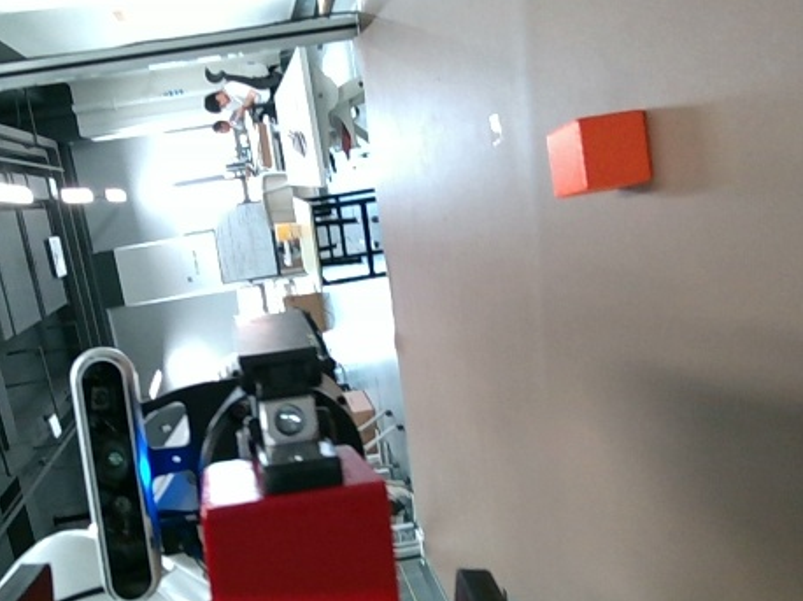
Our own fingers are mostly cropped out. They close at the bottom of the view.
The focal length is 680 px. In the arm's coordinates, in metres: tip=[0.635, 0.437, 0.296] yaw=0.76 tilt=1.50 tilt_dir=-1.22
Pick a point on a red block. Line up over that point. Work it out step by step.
Red block: pixel (302, 566)
Going straight down, the gripper lands: right of the picture
Gap right in the picture ≈ -0.001 m
Gap up in the picture ≈ -0.059 m
Picture right, in the arm's axes = (cos(yaw), sin(yaw)) = (cos(0.76), sin(0.76)) = (0.725, 0.689)
Picture up, in the arm's axes = (-sin(yaw), cos(yaw)) = (-0.689, 0.725)
Move = gap right · picture right + gap up · picture up = -0.001 · (0.725, 0.689) + (-0.059) · (-0.689, 0.725) = (0.040, -0.043) m
Goal = tip + move = (0.635, 0.437) + (0.040, -0.043) = (0.675, 0.394) m
Distance to move = √(0.040² + (-0.043)²) = 0.059 m
Already lined up (within 0.02 m)? 0.059 ≥ 0.02, so no
